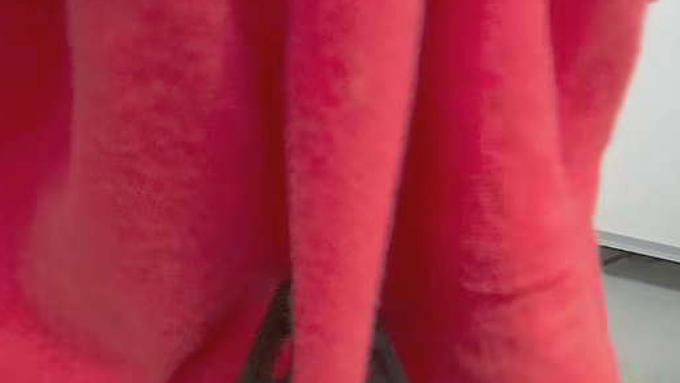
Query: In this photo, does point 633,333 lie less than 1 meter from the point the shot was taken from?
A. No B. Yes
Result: B
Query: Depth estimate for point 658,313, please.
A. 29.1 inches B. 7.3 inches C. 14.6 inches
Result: A
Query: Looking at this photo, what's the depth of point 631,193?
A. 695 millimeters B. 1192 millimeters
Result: A
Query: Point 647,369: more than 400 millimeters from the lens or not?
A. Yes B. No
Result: A
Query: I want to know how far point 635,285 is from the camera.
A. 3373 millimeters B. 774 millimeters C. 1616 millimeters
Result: B
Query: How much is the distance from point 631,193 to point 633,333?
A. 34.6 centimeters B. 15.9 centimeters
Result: B
